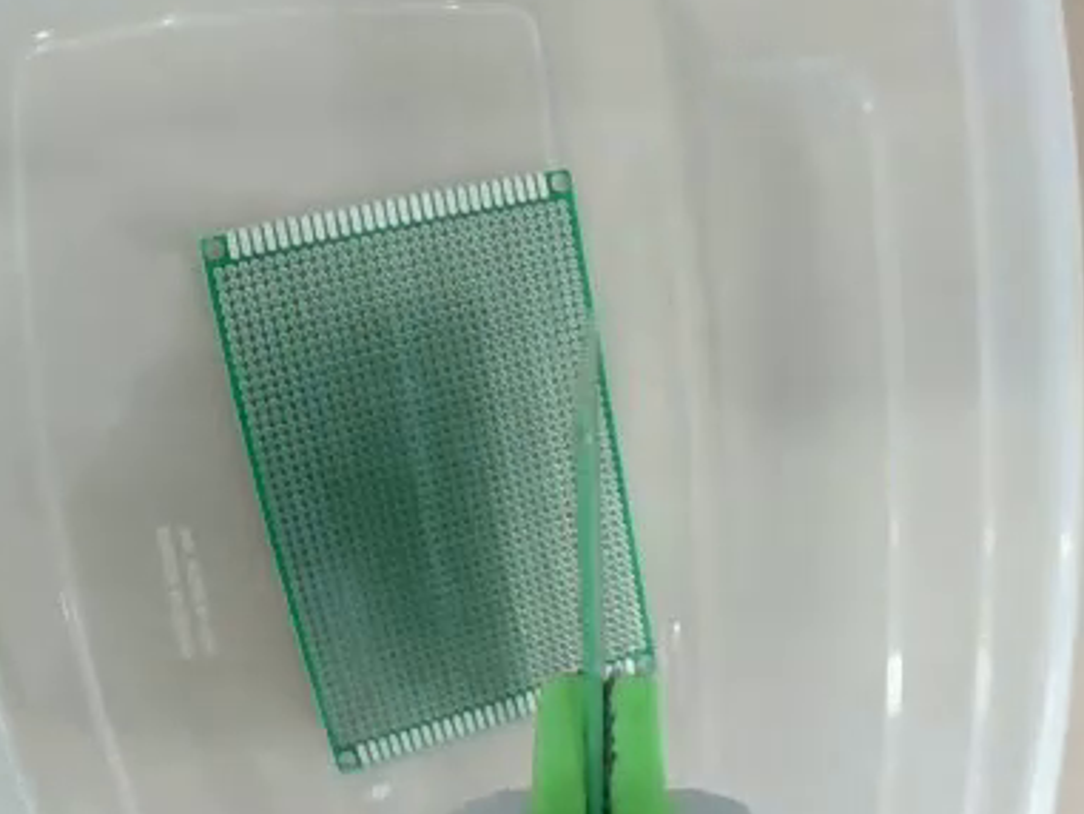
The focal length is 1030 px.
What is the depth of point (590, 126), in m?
0.218
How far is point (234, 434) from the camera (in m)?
0.201
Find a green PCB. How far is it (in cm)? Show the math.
Position in the image: (408, 337)
Edges: (264, 504), (615, 434)
Size in pixels = sqrt((615 - 264)^2 + (504 - 434)^2) = 358 px
Real size: about 7.9 cm
Depth = focal length * real size / size in pixels = 1030 * 7.9 / 358 = 22.7 cm
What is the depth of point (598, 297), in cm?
22.5
